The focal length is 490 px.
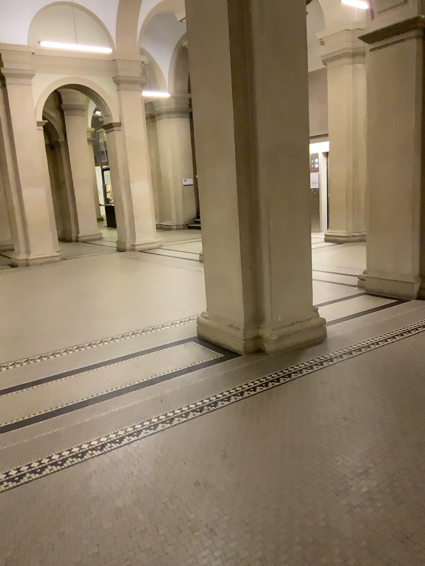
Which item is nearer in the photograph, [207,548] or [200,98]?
[207,548]

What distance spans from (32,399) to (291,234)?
2.62 meters

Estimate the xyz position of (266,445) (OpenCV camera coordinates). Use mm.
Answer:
(328, 978, 2951)

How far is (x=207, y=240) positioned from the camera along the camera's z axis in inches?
188

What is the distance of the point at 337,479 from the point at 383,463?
1.00 ft

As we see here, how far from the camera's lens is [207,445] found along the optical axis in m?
3.00

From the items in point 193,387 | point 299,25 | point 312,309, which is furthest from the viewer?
point 312,309

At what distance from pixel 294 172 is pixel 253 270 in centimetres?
97

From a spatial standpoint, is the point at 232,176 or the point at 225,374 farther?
the point at 232,176

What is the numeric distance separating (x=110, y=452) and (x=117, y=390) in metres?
0.96

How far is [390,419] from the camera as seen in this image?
10.2ft

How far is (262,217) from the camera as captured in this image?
4421mm

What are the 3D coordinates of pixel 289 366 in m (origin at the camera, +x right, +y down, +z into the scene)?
(0.65, 0.71, 4.13)

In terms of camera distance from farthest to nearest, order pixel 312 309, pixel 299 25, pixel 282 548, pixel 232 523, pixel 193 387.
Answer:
pixel 312 309 > pixel 299 25 > pixel 193 387 > pixel 232 523 > pixel 282 548

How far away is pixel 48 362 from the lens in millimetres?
4628

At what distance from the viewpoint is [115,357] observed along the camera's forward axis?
15.3 ft

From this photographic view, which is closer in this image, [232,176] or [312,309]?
[232,176]

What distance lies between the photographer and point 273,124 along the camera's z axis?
169 inches

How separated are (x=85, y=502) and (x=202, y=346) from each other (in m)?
2.48

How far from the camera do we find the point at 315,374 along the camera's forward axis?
3.94 meters

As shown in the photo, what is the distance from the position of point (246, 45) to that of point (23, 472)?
364 centimetres

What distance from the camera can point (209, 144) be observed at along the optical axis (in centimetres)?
445

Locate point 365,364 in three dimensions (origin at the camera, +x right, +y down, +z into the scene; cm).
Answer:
(126, 67, 403)
